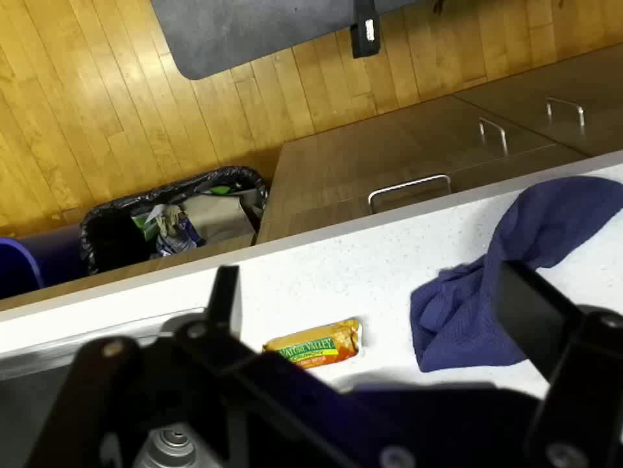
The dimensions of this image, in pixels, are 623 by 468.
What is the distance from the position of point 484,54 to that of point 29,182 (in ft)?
4.536

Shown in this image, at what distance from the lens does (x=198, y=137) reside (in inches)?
54.89

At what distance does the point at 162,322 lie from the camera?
1.821ft

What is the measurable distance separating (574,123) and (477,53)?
634mm

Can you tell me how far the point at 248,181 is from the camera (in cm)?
92.9

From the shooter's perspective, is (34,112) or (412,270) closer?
(412,270)

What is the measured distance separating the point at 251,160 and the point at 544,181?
103.0 cm

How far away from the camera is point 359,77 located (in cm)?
135.0

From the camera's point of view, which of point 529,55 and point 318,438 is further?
point 529,55

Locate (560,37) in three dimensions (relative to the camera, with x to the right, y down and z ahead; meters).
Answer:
(0.651, -0.517, 1.304)

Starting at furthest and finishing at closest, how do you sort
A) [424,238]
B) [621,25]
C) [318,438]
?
[621,25], [424,238], [318,438]

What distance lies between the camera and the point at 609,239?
0.509m

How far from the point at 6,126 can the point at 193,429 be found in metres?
1.567

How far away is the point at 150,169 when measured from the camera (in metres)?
1.423

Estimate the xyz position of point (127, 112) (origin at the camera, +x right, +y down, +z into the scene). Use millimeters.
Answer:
(-537, -355, 1356)

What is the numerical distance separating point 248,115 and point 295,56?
0.688ft

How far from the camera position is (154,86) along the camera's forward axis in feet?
4.374

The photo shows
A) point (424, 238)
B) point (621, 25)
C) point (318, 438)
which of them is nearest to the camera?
point (318, 438)

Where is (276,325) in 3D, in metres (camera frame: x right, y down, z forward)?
(-0.041, 0.108, 0.556)

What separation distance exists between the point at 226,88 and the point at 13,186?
2.426 ft

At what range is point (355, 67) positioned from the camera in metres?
1.342

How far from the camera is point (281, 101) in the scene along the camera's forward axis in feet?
4.484

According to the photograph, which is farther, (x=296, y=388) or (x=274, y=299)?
(x=274, y=299)
